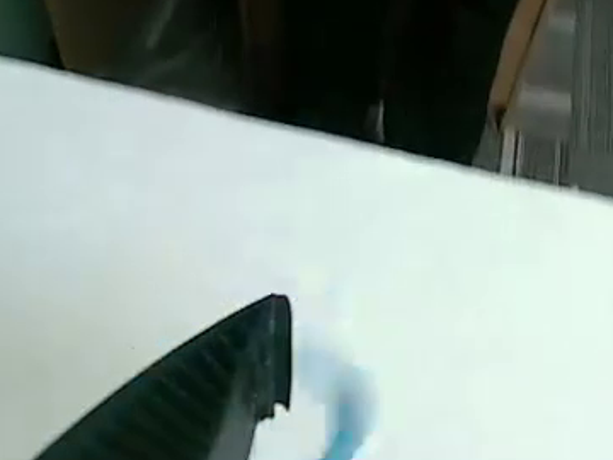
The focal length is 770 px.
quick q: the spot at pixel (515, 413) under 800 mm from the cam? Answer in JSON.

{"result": true}

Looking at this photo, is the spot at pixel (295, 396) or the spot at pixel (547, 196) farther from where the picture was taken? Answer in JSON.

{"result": "spot at pixel (547, 196)"}

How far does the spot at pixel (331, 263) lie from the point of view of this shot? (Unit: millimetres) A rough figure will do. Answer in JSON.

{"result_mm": 428}

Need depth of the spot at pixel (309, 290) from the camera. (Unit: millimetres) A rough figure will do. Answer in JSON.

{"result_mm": 418}

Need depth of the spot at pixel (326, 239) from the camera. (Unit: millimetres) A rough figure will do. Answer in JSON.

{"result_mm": 437}

